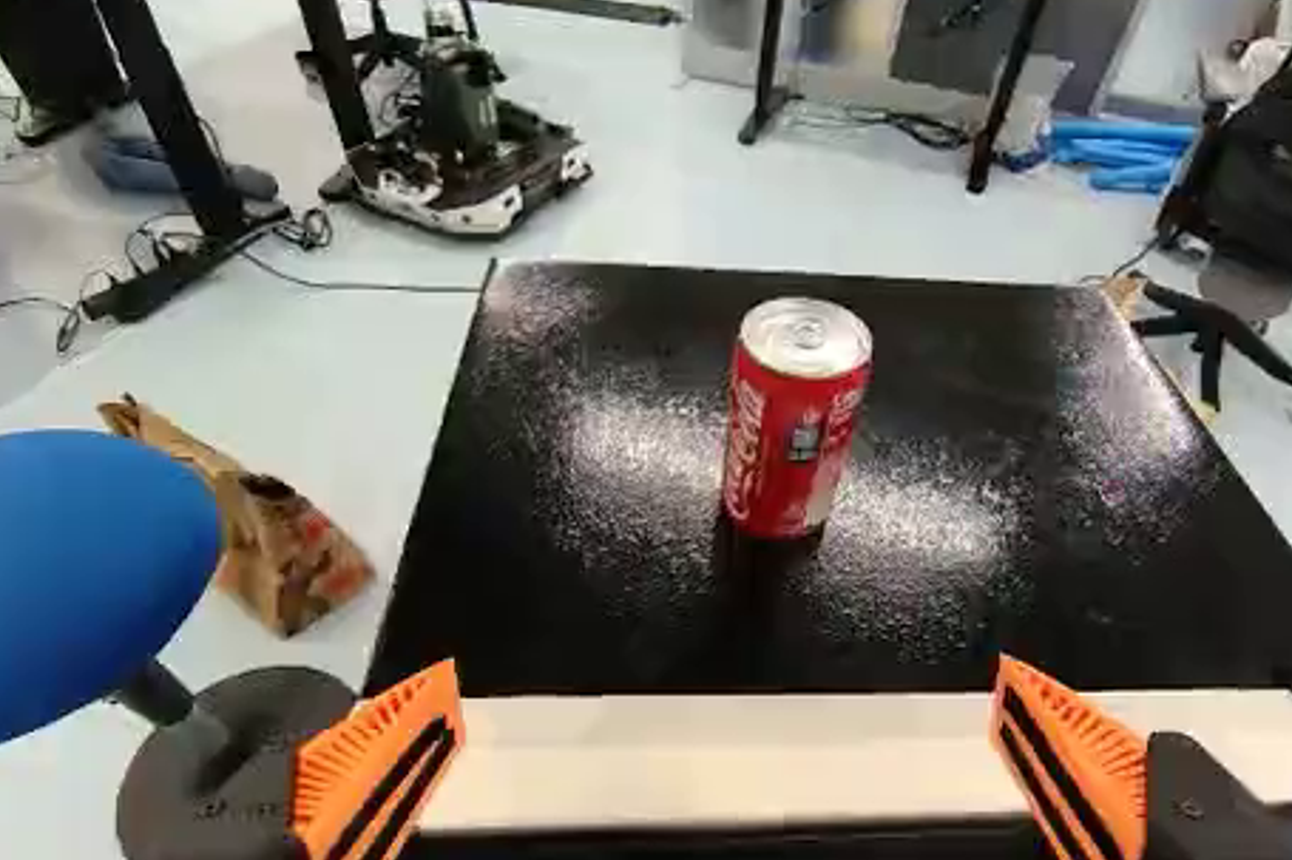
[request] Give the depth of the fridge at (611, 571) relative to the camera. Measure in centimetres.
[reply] approximately 32.6 cm
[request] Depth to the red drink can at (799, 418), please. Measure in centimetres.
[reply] approximately 27.8 cm
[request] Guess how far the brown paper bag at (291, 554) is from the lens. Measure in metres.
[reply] approximately 1.034 m
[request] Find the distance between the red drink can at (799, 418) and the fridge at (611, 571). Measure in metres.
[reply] approximately 0.117 m
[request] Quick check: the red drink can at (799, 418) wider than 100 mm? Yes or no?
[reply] no
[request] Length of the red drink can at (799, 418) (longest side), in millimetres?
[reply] approximately 115 mm
